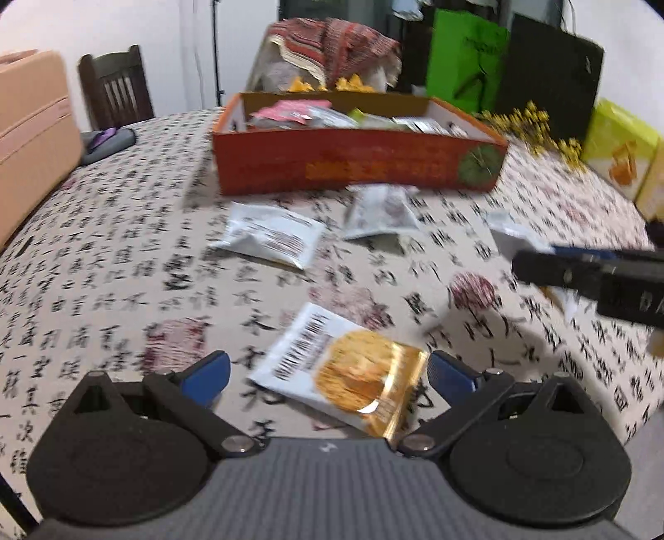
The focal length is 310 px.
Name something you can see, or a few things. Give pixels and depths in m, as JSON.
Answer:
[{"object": "gold-and-white cracker packet", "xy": [345, 374], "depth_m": 0.153}]

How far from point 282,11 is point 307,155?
186.9 centimetres

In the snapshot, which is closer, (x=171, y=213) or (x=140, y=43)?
(x=171, y=213)

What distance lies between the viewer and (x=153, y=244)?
24.4 cm

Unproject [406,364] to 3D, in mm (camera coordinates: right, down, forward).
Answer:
(42, 48, 161)

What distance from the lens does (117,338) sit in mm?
171

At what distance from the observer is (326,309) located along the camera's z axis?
0.202 meters

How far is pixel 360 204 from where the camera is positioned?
0.262m

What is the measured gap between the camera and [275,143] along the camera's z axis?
0.267 m

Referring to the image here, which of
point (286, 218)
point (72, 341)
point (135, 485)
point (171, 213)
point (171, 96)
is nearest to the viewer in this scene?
point (135, 485)

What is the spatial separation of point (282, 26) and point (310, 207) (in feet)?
3.754

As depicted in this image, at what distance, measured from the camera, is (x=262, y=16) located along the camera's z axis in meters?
1.308

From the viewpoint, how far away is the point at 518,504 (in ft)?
0.117

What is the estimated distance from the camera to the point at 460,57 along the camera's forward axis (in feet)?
1.629

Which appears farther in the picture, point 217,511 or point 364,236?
point 364,236

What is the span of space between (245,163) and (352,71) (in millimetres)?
1018

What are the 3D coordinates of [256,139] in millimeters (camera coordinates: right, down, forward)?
(-68, -126, 261)

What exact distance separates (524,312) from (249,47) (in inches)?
74.33
